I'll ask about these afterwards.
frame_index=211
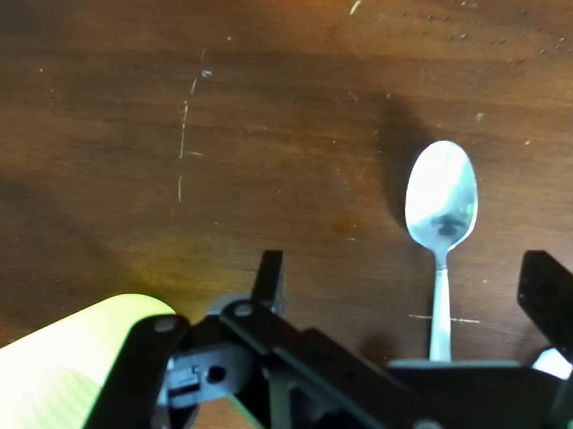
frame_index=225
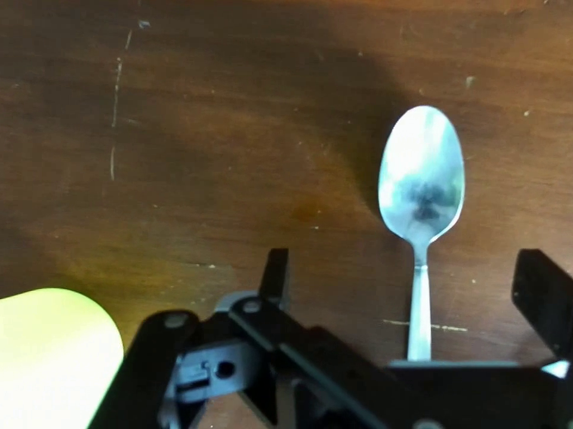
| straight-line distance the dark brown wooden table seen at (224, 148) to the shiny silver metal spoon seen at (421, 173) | 82 mm. |
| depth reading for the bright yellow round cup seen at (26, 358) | 153 mm. |
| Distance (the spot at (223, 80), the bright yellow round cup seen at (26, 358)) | 122 mm. |
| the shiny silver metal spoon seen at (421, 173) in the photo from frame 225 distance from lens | 170 mm. |
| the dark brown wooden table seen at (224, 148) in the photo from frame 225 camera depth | 185 mm. |
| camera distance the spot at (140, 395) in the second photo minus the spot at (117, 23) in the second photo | -94 mm. |
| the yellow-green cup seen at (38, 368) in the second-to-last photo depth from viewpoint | 154 mm. |
